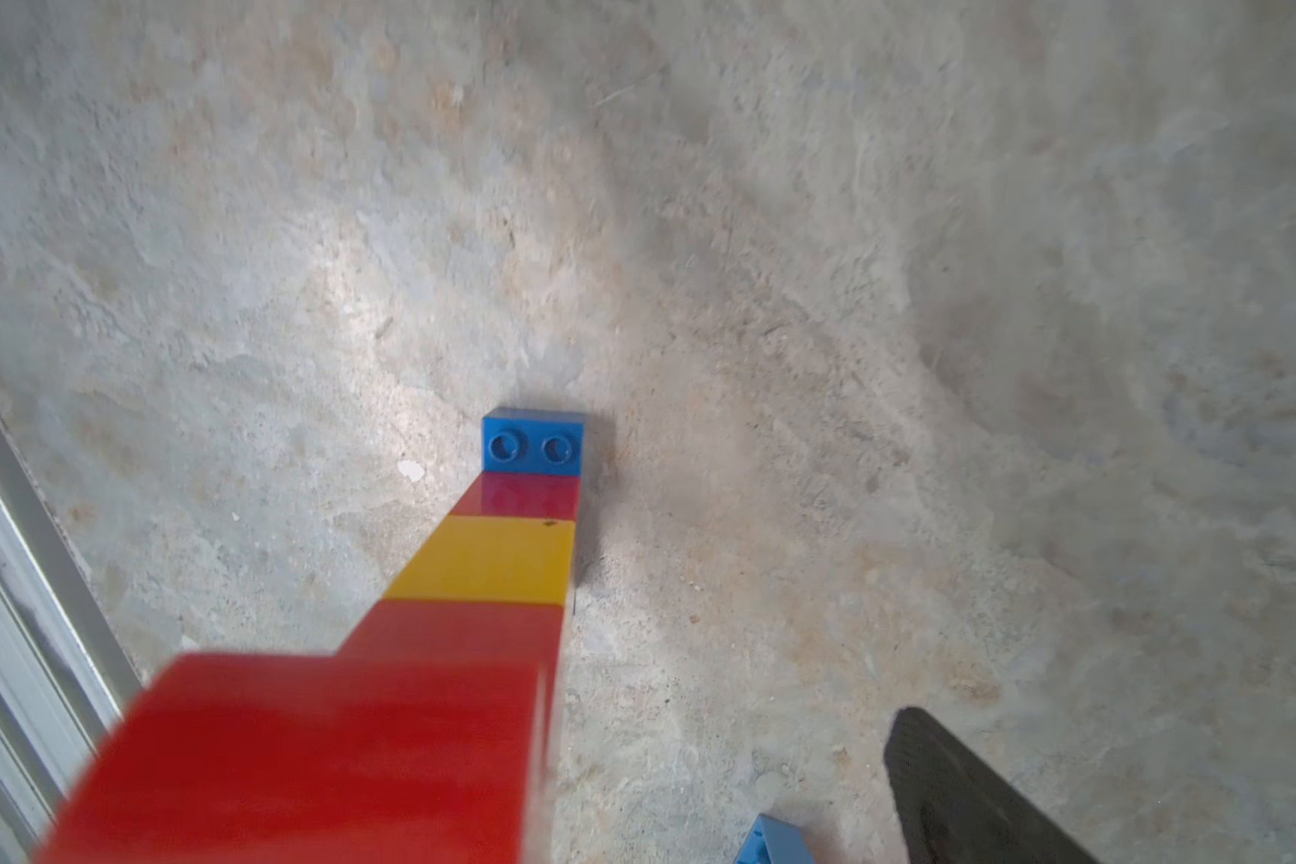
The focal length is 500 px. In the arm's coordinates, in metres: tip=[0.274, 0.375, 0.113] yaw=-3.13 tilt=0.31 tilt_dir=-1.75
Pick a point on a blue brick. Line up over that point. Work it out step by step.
Blue brick: at (533, 441)
Spot straight below the gripper: (627, 541)
Error right in the image ≈ -0.033 m
Error up in the image ≈ 0.037 m
Image right, in the arm's axes = (cos(yaw), sin(yaw)) = (cos(-3.13), sin(-3.13)) = (-1.000, -0.012)
Image up, in the arm's axes = (-sin(yaw), cos(yaw)) = (0.012, -1.000)
Move = error right * image right + error up * image up = -0.033 * (-1.000, -0.012) + 0.037 * (0.012, -1.000) = (0.033, -0.037) m
Goal = tip + move = (0.274, 0.375) + (0.033, -0.037) = (0.307, 0.338) m
Length of the move = sqrt(0.033^2 + (-0.037)^2) = 0.050 m
Lined up to begin with (within 0.02 m)? 0.050 >= 0.02, so no
